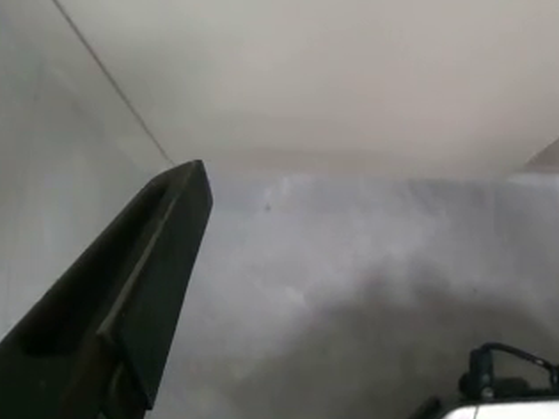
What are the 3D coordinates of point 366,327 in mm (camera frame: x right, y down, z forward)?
(115, 156, 763)

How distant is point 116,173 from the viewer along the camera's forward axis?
59.7 centimetres

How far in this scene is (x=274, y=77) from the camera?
0.427m

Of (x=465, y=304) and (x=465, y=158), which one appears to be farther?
(x=465, y=304)

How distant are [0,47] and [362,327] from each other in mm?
536

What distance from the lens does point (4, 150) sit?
1.303 ft

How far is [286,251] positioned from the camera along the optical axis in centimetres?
78.4

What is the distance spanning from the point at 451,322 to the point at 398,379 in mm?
104

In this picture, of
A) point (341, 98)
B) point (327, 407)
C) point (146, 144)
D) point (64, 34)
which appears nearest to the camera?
point (64, 34)

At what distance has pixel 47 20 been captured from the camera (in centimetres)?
36.8

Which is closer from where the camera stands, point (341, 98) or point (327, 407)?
point (341, 98)

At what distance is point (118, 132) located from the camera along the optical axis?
1.779ft

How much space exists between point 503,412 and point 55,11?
473 mm

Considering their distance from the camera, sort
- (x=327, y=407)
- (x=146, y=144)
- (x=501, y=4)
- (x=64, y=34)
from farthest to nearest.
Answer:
(x=327, y=407) > (x=146, y=144) > (x=64, y=34) > (x=501, y=4)

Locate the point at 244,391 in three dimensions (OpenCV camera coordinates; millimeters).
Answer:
(-43, 228, 749)

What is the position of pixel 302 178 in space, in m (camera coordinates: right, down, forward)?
(0.033, -0.043, 0.805)

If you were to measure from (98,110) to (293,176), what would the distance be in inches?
13.78

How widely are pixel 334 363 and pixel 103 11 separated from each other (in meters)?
0.536

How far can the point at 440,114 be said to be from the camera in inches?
19.13

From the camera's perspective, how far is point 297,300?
2.531 ft

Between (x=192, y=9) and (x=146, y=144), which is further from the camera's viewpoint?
(x=146, y=144)

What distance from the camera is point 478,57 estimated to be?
388mm

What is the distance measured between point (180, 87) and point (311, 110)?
10.7cm
